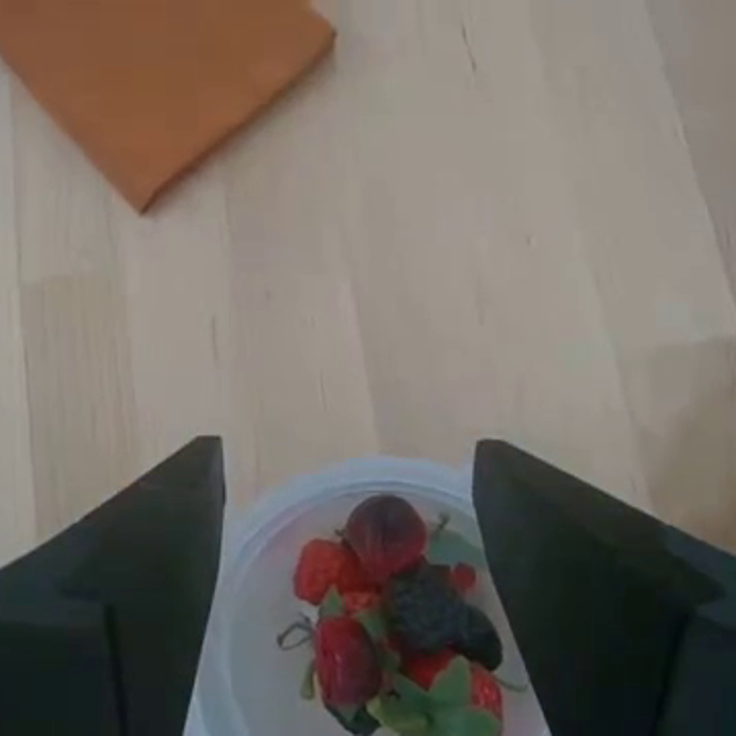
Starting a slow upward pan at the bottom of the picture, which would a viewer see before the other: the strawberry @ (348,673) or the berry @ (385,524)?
the strawberry
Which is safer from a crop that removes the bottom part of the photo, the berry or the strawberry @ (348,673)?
the berry
